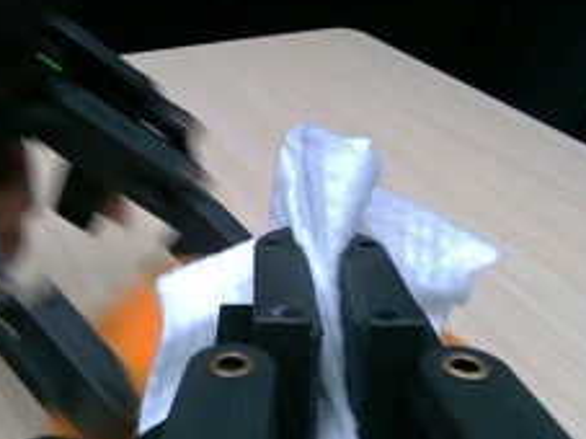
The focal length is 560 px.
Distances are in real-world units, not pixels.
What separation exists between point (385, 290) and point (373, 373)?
1.3cm

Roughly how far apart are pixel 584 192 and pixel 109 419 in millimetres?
445

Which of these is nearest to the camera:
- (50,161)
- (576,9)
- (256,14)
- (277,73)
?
(50,161)

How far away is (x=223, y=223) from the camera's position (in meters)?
0.164

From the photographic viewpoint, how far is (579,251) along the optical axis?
0.391 m

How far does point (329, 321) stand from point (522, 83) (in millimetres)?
1727

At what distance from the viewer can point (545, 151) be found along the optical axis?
51.3 cm

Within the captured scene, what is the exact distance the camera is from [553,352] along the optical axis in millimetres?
310

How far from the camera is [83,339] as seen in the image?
118 mm

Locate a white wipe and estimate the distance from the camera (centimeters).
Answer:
(331,194), 9.8 centimeters

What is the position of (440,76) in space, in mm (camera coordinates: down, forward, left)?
(-157, 629, -160)

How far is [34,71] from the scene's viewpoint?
0.160m

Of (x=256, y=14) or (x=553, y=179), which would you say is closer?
(x=553, y=179)

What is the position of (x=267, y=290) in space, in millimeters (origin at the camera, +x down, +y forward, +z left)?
(10, 82, 4)

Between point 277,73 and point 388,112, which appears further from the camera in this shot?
point 277,73

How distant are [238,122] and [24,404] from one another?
29.7 centimetres

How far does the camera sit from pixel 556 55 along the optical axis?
156.5 centimetres

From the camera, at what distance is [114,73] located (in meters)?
0.180
